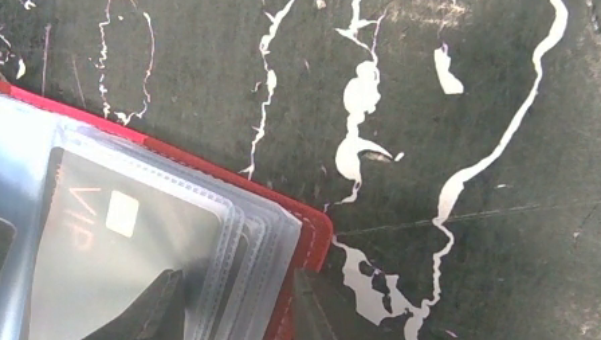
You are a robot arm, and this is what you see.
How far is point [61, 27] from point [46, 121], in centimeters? 2.8 centimeters
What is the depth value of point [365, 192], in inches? 5.7 inches
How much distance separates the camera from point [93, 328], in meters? 0.159 meters
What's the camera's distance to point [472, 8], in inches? 5.2 inches
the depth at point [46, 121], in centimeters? 15.9 centimeters
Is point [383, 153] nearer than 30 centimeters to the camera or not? Yep
